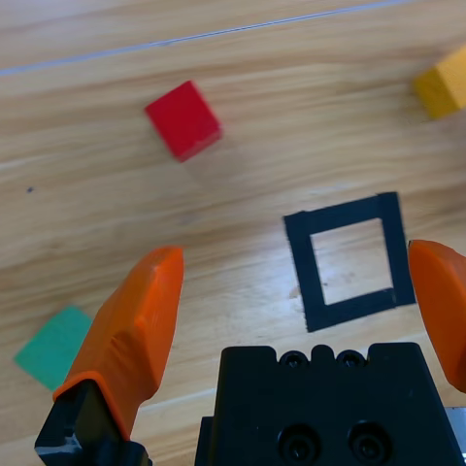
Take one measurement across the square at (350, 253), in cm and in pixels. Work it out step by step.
Actual size ≈ 9.9 cm
Edge pixels: (340, 205), (363, 315)
Size in pixels = √((363 − 340)² + (315 − 205)²) = 112 px
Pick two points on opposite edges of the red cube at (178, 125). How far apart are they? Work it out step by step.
Actual size ≈ 3.9 cm
Edge pixels: (161, 136), (208, 106)
Size in pixels = √((208 − 161)² + (136 − 106)²) = 56 px
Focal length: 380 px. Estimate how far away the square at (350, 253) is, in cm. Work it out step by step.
Distance = focal length × actual size / size in pixels = 380 × 9.9 / 112 = 33.6 cm
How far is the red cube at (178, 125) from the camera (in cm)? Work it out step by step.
Distance = focal length × actual size / size in pixels = 380 × 3.9 / 56 = 26.5 cm
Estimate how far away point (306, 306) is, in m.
0.328
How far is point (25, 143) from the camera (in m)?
0.290
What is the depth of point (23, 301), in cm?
30.0
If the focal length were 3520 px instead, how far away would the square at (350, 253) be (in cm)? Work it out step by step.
Distance = focal length × actual size / size in pixels = 3520 × 9.9 / 112 = 311.1 cm
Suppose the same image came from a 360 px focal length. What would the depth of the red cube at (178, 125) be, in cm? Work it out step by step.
Distance = focal length × actual size / size in pixels = 360 × 3.9 / 56 = 25.1 cm
